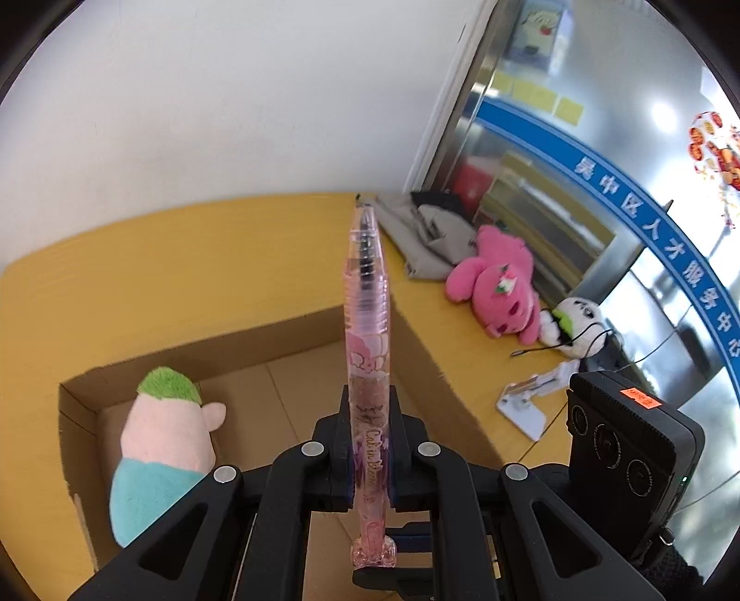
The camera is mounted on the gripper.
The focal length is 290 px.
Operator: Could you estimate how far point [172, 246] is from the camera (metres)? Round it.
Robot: 0.46 metres
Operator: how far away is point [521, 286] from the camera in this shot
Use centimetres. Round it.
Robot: 48 centimetres
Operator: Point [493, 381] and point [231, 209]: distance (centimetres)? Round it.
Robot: 67 centimetres
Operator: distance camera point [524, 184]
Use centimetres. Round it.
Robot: 68 centimetres
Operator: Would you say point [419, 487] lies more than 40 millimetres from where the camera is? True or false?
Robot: True
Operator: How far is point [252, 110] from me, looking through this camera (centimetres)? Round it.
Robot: 48 centimetres
